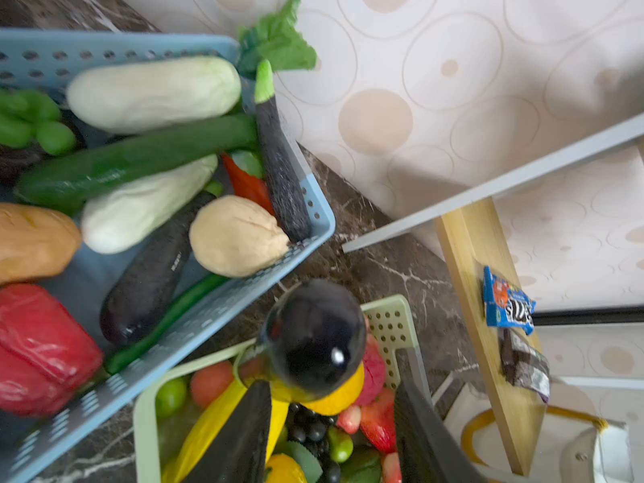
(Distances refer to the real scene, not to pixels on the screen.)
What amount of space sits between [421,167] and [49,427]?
0.47 m

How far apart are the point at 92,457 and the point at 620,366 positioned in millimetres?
990

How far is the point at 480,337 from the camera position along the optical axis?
286 millimetres

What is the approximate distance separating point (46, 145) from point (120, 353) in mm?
144

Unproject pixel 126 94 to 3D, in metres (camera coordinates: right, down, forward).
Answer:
(-0.143, -0.101, 0.204)

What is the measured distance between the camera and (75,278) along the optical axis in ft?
0.72

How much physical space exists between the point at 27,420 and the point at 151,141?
0.19 meters

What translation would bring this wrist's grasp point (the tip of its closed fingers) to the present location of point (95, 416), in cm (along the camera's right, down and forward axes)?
(-12.4, 3.6, 5.4)

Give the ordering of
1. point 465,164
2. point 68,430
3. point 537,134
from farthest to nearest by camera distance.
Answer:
point 465,164
point 537,134
point 68,430

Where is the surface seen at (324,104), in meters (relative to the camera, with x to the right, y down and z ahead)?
(0.004, -0.177, 0.375)

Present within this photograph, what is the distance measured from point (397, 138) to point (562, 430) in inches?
16.72

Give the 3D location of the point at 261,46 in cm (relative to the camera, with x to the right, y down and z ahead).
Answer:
(-5.7, -17.3, 25.8)

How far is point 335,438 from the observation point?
0.30 meters

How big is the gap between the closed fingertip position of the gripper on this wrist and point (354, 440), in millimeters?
301

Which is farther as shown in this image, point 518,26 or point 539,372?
point 539,372

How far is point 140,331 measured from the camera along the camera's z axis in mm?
202

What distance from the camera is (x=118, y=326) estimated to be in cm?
19.5

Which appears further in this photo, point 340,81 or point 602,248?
point 602,248

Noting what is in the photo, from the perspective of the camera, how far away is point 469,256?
0.32 meters

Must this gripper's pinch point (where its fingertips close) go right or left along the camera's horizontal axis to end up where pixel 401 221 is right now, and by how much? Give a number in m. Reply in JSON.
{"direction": "right", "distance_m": 0.096}

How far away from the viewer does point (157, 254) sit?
0.23 metres

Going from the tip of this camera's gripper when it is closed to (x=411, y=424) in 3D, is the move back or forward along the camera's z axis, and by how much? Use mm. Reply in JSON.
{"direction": "back", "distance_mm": 20}

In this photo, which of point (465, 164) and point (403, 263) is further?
point (403, 263)

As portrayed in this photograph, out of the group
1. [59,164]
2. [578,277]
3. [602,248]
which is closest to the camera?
[59,164]

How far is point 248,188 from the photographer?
0.995 feet

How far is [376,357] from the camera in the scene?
314 millimetres

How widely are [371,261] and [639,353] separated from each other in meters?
0.71
